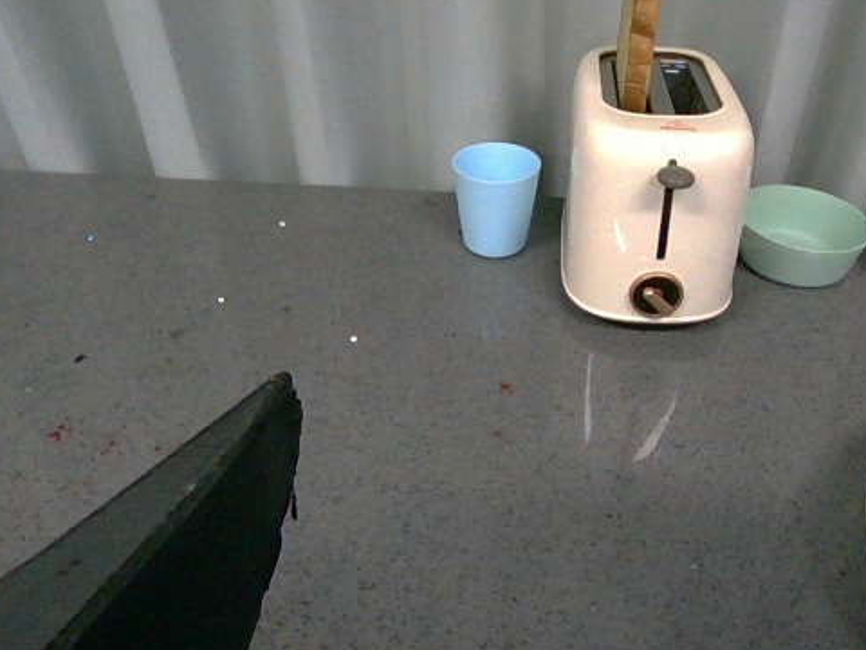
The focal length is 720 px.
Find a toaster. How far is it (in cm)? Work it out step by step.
Location: (661, 176)
Opposite edges: (569, 179), (747, 193)
Size in pixels = sqrt((747 - 569)^2 + (193 - 179)^2) = 179 px
Real size: about 12.8 cm
Distance from the camera = focal length * real size / size in pixels = 720 * 12.8 / 179 = 51.5 cm
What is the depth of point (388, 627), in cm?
35.9
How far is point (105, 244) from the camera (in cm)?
66.5
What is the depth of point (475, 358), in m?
0.540
